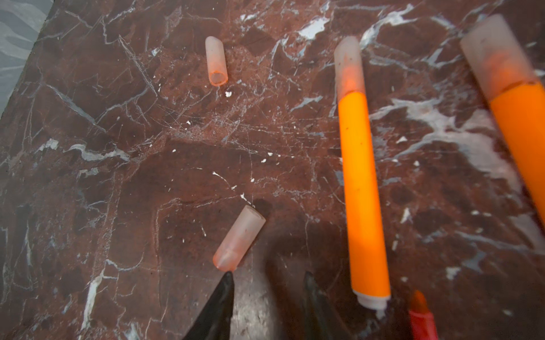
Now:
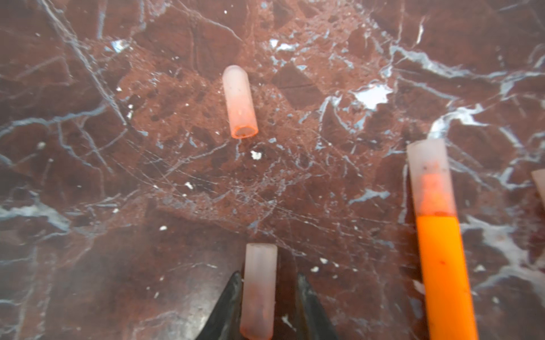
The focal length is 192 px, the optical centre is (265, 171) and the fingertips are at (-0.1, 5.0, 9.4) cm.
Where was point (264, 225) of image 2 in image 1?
[231, 137]
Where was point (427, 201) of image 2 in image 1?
[342, 88]
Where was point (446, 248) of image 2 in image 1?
[350, 116]
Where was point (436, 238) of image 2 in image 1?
[344, 112]
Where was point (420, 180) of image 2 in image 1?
[338, 75]
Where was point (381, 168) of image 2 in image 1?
[316, 80]
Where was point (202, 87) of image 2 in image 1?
[198, 61]
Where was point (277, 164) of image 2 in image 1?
[241, 96]
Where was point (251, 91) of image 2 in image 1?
[225, 52]
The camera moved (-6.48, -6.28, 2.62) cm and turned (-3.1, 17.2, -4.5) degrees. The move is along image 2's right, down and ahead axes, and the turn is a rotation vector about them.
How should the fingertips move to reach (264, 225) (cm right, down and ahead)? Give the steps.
Same point in image 1: (231, 137)
Lens distortion: small
Corrected for the turn = (231, 137) rotated by (3.1, -17.2, 4.5) degrees = (169, 117)
Parallax in y = 117 - 225 = -108 px
Pixels from centre = 117 - 171 = -54 px
Depth = (focal length * move down - pixels from centre * move ahead) / parallax = (192 * (-6.28) - (-54) * 2.62) / (-108) = (-1205.76 - (-141.48)) / (-108) = -1064.28 / (-108) = 9.9 cm
Right of the camera ~ -0.1 cm
Down from the camera ~ 2.6 cm
Offset = (right, down, depth) - fingertips = (-0.1, 2.6, 9.9) - (-0.1, 5.0, 9.4) = (0.0, -2.4, 0.5) cm
Between the fingers? no
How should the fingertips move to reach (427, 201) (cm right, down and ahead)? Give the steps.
Same point in image 1: (342, 88)
Lens distortion: small
Corrected for the turn = (342, 88) rotated by (3.1, -17.2, 4.5) degrees = (288, 86)
Parallax in x = 288 - 427 = -139 px
Pixels from centre = 288 - 265 = 23 px
Depth = (focal length * move right - pixels from centre * move ahead) / parallax = (192 * (-6.48) - 23 * 2.62) / (-139) = (-1244.16 - 60.26) / (-139) = -1304.42 / (-139) = 9.4 cm
Right of the camera = (x - centre x) * depth / focal length = (427 - 265) * 9.4 / 192 = 7.9 cm
Down from the camera = (y - centre y) * depth / focal length = (201 - 171) * 9.4 / 192 = 1.5 cm
Offset = (right, down, depth) - fingertips = (7.9, 1.5, 9.4) - (-0.1, 5.0, 9.4) = (8.0, -3.5, 0.0) cm
Between the fingers? no
